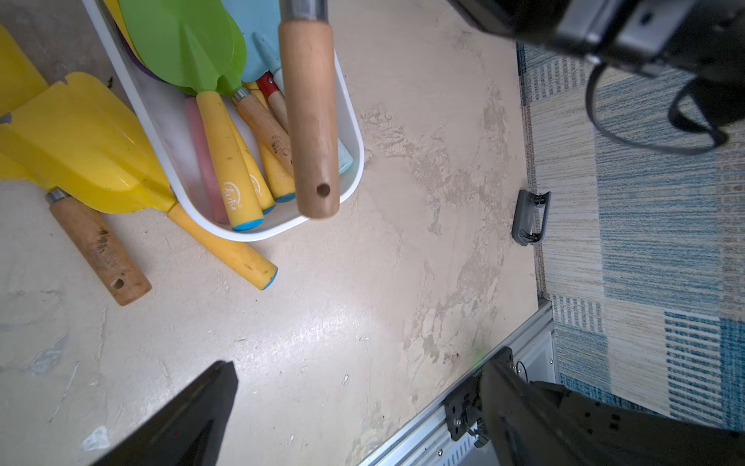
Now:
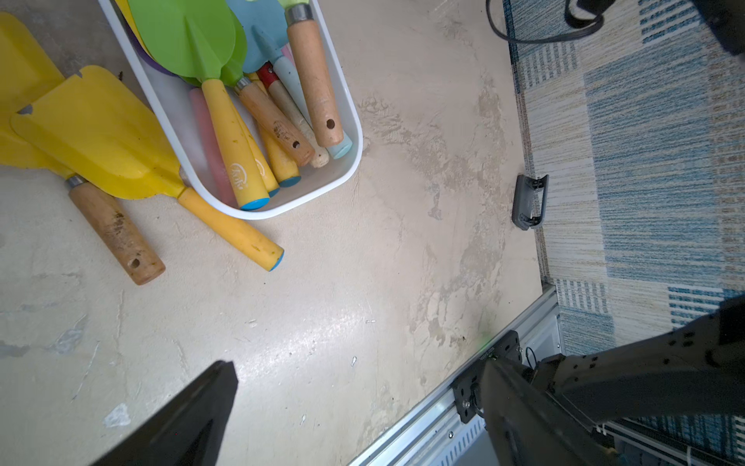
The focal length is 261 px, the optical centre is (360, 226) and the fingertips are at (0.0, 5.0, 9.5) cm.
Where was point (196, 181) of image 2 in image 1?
[186, 203]
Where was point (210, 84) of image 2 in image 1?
[205, 96]
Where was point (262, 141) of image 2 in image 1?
[259, 154]
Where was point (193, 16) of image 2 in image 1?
[189, 23]
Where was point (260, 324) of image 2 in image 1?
[250, 342]
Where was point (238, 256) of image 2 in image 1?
[229, 273]
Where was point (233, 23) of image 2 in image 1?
[232, 31]
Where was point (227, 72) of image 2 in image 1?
[225, 82]
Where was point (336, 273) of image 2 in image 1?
[331, 290]
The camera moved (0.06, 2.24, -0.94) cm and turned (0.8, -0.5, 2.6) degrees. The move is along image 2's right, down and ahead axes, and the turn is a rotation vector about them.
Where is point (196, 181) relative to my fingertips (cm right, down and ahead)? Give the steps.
Same point in image 1: (186, 203)
Lens distortion: small, but non-square pixels can throw off triangulation
Depth by eye ≈ 18.5 cm
Right of the camera ≈ -11.6 cm
Down from the camera ≈ -2.9 cm
From the fingertips = (right, down, depth) − fingertips = (-11.6, -2.9, 18.5) − (0.0, 5.0, 9.5) = (-11.6, -7.9, 9.0) cm
Would the fingertips close on that exact spot? no
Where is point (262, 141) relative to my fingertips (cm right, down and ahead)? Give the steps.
Same point in image 1: (259, 154)
Lens distortion: small
Without the rotation = (259, 154) rotated by (-0.8, 0.5, -2.6) degrees = (259, 163)
Shift in y = 163 − 141 = 22 px
Pixels from centre = 163 − 226 = -63 px
Depth = (focal length × move down − pixels from centre × move ahead) ÷ shift = (261 × 2.24 − (-63) × (-0.94)) ÷ 22 = (584.64 − 59.22) ÷ 22 = 525.42 ÷ 22 = 23.9 cm
Right of the camera ≈ -9.0 cm
Down from the camera ≈ -7.3 cm
From the fingertips = (right, down, depth) − fingertips = (-9.0, -7.3, 23.9) − (0.0, 5.0, 9.5) = (-9.0, -12.3, 14.4) cm
Would the fingertips close on that exact spot? no
